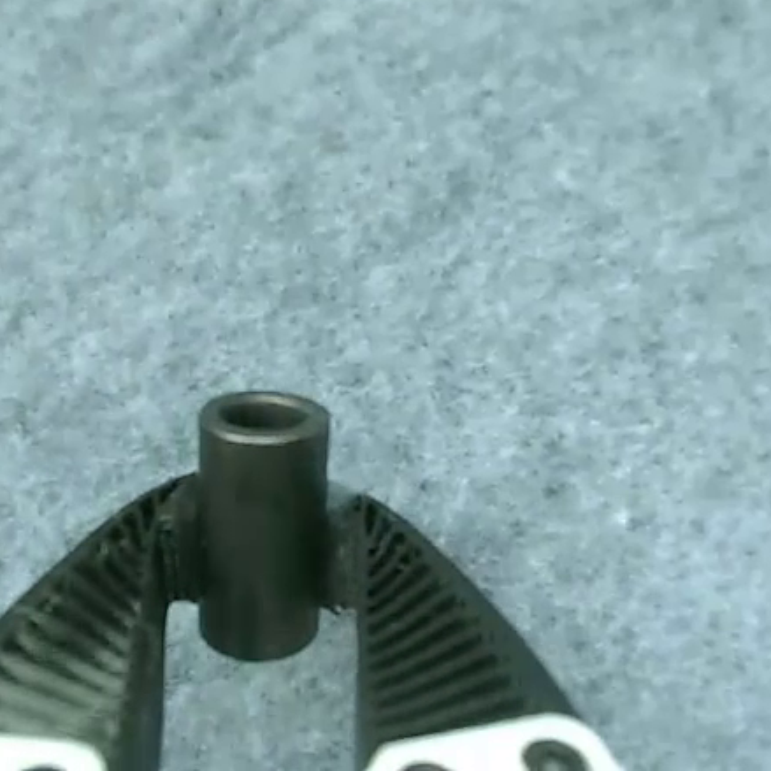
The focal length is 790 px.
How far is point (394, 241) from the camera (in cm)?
14.0
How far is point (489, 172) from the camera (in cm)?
13.8
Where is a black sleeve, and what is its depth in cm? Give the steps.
Pixel: (260, 490)
Opposite edges: (258, 661), (265, 392)
Span in the image = √((265 − 258)² + (661 − 392)²) = 269 px
Real span ≈ 3.9 cm
Distance from the camera = focal length × real span / span in the image = 790 × 3.9 / 269 = 11.5 cm
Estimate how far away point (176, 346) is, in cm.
14.5
